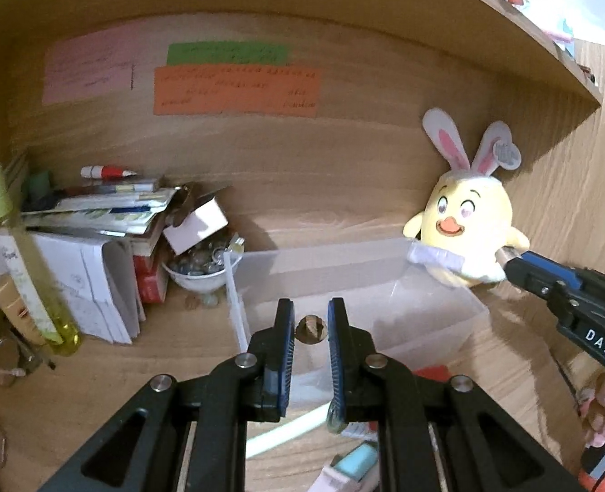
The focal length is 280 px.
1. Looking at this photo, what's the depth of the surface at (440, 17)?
158 millimeters
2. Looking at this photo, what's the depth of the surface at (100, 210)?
226 millimeters
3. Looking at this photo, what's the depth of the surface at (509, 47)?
164 millimeters
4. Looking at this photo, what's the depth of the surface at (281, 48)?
274 millimeters
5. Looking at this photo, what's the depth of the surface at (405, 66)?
315 millimeters
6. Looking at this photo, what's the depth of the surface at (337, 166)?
383 millimeters
